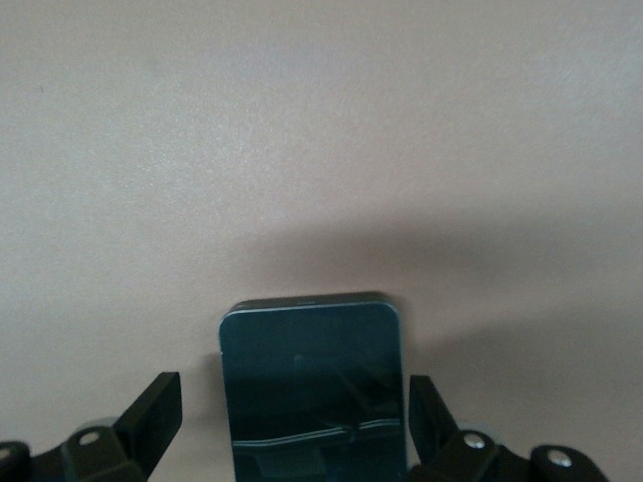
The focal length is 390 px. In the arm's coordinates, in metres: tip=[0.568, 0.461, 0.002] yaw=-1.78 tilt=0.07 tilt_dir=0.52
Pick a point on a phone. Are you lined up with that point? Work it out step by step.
Phone: pixel (313, 362)
Spot straight below the gripper: (298, 384)
Gap right in the image ≈ 0.008 m
Gap up in the image ≈ 0.012 m
Image right, in the arm's axes = (cos(yaw), sin(yaw)) = (cos(-1.78), sin(-1.78)) = (-0.208, -0.978)
Image up, in the arm's axes = (-sin(yaw), cos(yaw)) = (0.978, -0.208)
Move = gap right × image right + gap up × image up = 0.008 × (-0.208, -0.978) + 0.012 × (0.978, -0.208) = (0.010, -0.010) m
Goal = tip + move = (0.568, 0.461) + (0.010, -0.010) = (0.578, 0.451) m
Distance to move = √(0.010² + (-0.010)²) = 0.014 m
Lined up (within 0.02 m)? 0.014 < 0.02, so yes
